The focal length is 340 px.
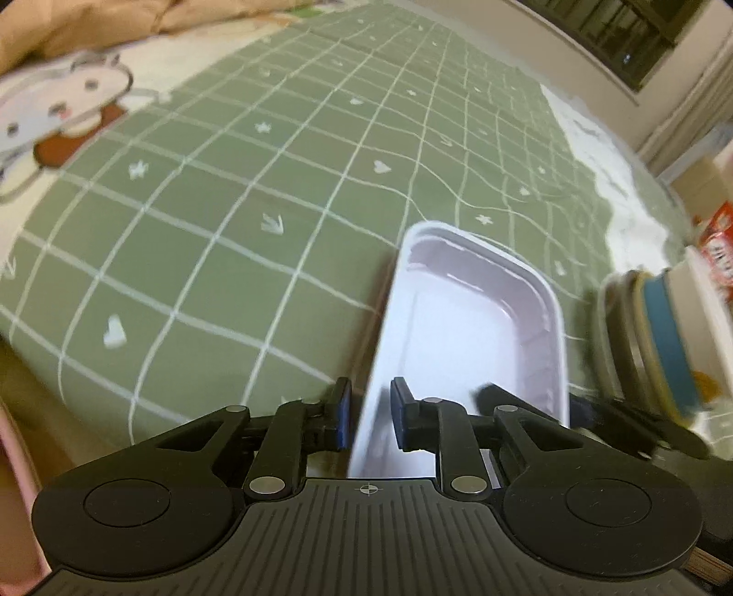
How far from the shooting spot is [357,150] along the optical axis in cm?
26.0

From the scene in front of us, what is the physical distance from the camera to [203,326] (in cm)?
15.2

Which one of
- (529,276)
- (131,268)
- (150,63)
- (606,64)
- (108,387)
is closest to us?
(108,387)

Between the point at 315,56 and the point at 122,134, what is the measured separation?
262mm

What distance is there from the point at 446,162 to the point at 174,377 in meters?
0.285

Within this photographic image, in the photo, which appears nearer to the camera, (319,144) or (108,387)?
(108,387)

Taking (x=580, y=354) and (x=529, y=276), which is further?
(x=580, y=354)

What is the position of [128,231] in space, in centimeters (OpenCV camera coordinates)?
(-13.4, -4.0, 15.4)

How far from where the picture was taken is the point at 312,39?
36.7 cm

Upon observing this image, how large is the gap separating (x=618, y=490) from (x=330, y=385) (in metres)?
0.134

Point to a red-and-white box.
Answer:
[715,248]

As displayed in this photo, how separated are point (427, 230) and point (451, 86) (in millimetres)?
381

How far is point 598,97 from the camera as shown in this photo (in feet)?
4.832

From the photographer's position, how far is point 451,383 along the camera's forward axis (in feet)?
0.598

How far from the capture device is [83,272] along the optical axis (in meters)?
0.136

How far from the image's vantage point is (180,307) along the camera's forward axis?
0.151 m

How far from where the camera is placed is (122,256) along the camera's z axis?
0.487 ft

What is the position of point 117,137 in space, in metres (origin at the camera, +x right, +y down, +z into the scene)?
(-0.182, -0.121, 0.178)
